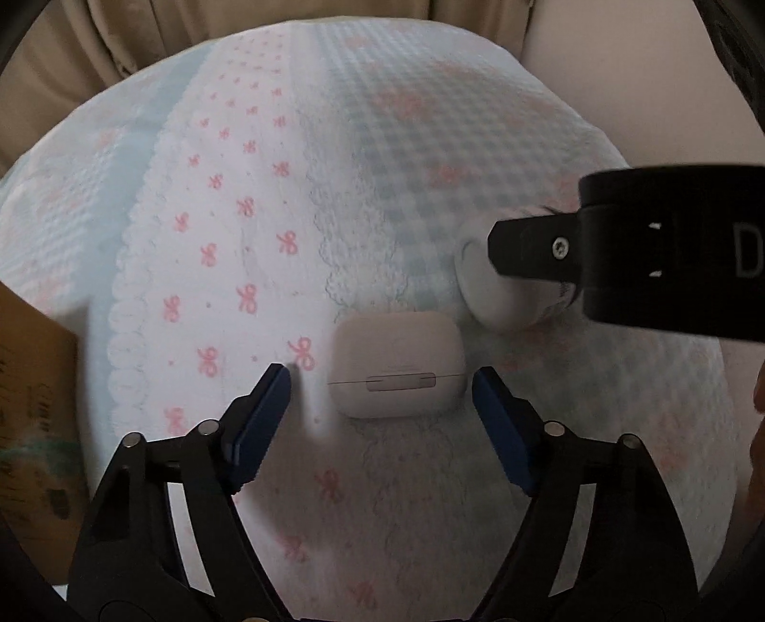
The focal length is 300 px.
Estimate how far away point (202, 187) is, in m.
0.165
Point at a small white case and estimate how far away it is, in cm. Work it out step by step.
Position in the image: (394, 363)
Edge pixels: (330, 369), (465, 360)
Size in the image = √((465 − 330)² + (369 − 360)²) = 135 px
Real size ≈ 5.4 cm
Depth = focal length × real size / size in the image = 300 × 5.4 / 135 = 12.0 cm
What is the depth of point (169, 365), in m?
0.117
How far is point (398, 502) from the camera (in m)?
0.101
